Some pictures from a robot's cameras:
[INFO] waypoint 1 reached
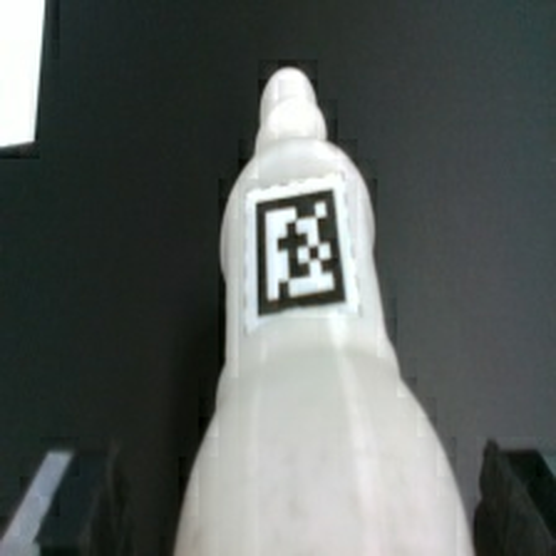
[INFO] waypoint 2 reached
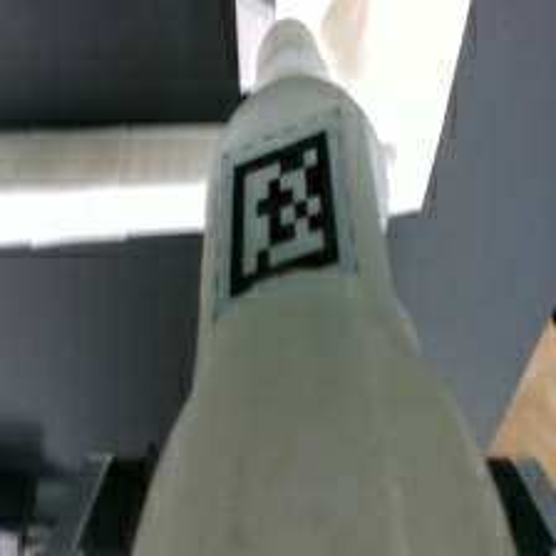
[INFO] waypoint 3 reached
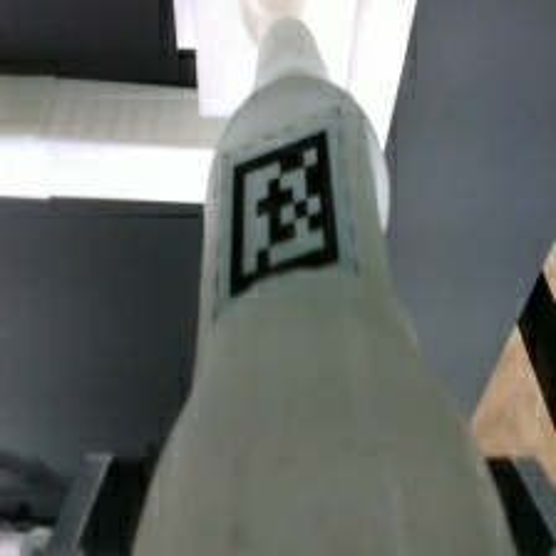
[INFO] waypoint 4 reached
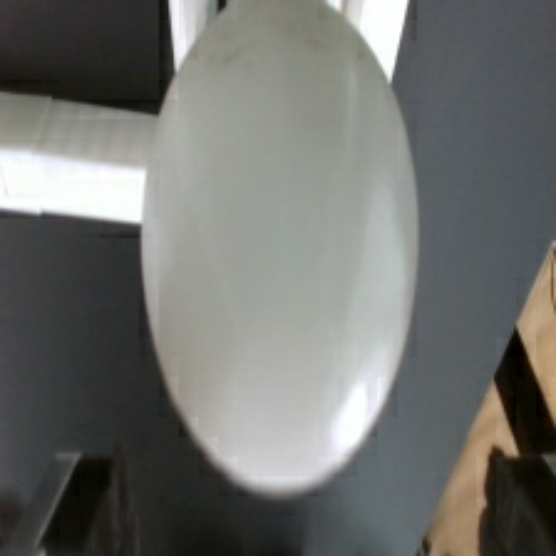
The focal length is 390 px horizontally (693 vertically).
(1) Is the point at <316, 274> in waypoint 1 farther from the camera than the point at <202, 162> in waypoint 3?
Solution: nope
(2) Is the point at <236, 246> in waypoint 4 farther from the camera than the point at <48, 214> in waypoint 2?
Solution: nope
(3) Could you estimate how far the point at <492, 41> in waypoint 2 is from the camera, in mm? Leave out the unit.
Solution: 225
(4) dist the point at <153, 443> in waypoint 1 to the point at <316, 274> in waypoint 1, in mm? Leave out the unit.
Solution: 65
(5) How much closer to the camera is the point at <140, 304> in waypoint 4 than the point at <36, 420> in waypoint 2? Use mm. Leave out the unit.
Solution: 63
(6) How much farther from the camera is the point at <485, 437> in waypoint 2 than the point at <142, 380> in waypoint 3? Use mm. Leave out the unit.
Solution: 110
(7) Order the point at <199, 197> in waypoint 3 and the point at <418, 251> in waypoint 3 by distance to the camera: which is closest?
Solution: point at <199, 197> in waypoint 3
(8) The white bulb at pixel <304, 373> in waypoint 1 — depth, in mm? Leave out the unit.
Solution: 69
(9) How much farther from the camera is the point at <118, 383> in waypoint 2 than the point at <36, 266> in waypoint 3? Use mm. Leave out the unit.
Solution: 65
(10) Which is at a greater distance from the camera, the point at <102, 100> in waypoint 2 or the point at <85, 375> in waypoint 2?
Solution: point at <85, 375> in waypoint 2
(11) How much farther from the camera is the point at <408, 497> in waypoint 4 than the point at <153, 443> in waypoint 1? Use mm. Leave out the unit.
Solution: 278
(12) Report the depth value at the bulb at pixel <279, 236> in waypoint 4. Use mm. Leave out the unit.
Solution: 67
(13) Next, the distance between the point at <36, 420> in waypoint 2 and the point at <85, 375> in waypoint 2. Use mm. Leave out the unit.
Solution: 58
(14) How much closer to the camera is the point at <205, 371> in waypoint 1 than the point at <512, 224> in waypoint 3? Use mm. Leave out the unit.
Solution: 154
